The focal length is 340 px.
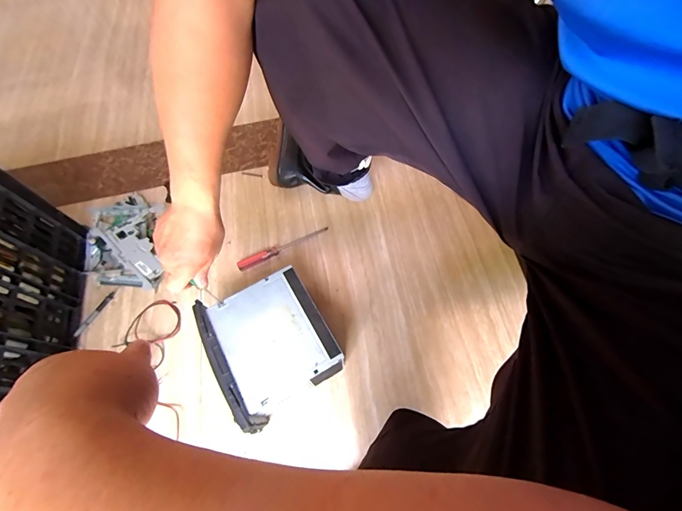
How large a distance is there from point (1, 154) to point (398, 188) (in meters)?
1.057

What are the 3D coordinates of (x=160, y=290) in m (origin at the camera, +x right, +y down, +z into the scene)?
(-0.372, 0.072, 0.697)

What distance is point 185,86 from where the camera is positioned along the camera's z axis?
0.327 meters

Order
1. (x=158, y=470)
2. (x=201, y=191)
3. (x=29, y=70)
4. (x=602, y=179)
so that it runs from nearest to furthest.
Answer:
(x=158, y=470)
(x=602, y=179)
(x=201, y=191)
(x=29, y=70)

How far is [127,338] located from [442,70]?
0.684m

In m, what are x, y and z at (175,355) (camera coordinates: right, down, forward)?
(-0.313, 0.190, 0.644)

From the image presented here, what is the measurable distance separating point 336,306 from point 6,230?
0.589 metres

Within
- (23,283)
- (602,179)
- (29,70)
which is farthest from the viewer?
(29,70)

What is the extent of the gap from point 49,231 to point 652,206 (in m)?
0.907

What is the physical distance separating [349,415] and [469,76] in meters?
0.528

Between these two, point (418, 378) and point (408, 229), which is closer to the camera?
point (418, 378)

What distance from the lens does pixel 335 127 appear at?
41.1 centimetres

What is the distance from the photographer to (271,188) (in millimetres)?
785

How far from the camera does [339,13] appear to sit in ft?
1.019

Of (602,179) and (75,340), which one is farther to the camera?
(75,340)

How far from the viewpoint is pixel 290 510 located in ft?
0.292

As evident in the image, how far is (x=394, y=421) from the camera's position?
27.9 centimetres

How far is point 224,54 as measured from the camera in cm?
32.5

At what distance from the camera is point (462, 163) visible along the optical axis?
363 millimetres

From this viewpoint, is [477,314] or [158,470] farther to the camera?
[477,314]

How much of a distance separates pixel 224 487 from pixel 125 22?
1.614 meters

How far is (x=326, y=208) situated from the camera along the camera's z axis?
0.751m

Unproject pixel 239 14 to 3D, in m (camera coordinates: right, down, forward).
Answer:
(-0.092, -0.221, 0.310)
